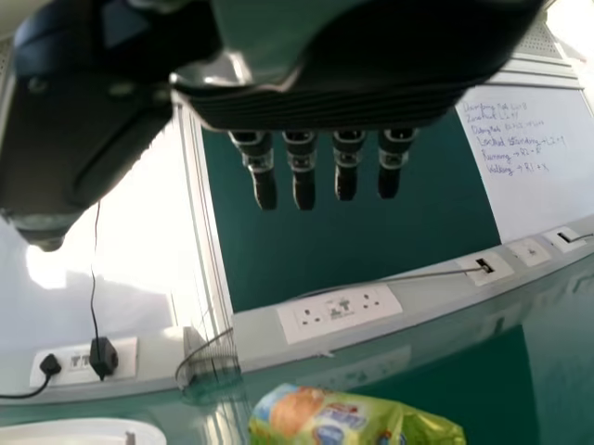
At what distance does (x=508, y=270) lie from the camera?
687mm

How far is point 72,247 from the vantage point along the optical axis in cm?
60.9

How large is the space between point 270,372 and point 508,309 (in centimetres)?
40.6

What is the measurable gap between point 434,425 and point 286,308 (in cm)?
50.8

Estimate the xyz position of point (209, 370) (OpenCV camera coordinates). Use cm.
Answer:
(-19.4, 26.6, 58.2)

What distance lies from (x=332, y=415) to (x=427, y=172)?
2.327ft

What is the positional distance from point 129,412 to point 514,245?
840 millimetres

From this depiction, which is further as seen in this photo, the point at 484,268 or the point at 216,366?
the point at 484,268

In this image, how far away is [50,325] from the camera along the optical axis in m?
0.56

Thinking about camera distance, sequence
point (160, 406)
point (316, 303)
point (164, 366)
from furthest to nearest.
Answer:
1. point (316, 303)
2. point (164, 366)
3. point (160, 406)

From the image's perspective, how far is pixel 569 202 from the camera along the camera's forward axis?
2.912 feet

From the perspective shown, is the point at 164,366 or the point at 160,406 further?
the point at 164,366

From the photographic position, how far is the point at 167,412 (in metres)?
0.40

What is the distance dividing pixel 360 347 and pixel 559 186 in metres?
0.79

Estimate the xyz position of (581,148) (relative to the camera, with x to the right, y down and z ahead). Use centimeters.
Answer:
(87.2, -24.4, 94.6)

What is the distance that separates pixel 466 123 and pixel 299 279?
0.60m

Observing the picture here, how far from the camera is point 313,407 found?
0.17m

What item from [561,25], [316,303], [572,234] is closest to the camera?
[316,303]

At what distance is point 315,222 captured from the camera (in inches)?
28.10

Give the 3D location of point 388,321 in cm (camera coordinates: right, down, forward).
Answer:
(12.7, 17.5, 59.8)

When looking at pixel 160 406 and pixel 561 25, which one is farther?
pixel 561 25

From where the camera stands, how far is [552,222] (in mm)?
856

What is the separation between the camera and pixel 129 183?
66.1cm
